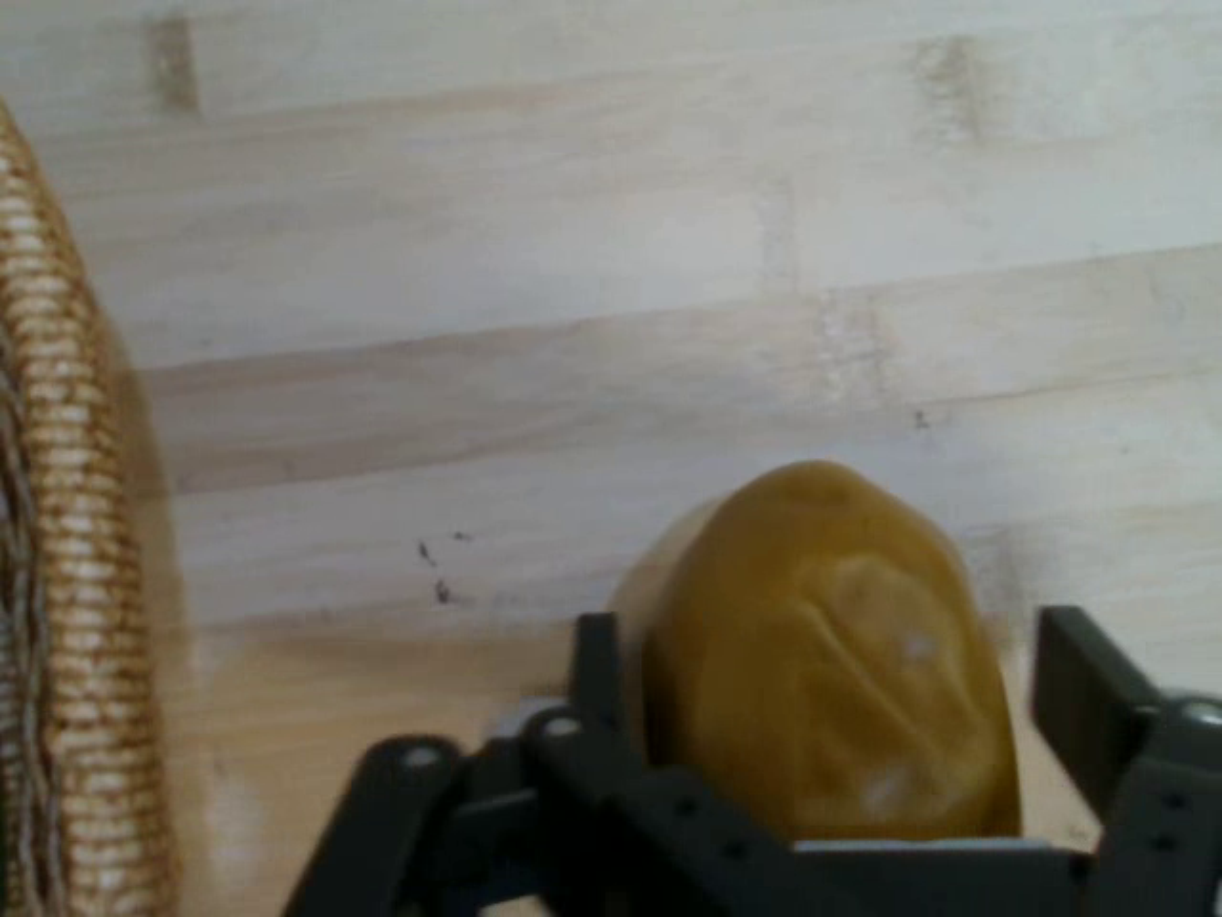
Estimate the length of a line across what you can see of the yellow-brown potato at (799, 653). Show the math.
True span ≈ 5.1 cm
Edges: (647, 661), (988, 644)
Span in the image = sqrt((988 - 647)^2 + (661 - 644)^2) = 341 px
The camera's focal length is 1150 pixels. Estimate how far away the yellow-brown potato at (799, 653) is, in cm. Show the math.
Depth = focal length * true span / span in the image = 1150 * 5.1 / 341 = 17.2 cm
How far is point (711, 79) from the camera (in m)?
0.229
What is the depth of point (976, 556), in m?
0.216
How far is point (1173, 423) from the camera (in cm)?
22.1
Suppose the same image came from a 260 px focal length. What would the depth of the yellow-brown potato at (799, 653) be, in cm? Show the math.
Depth = focal length * true span / span in the image = 260 * 5.1 / 341 = 3.9 cm
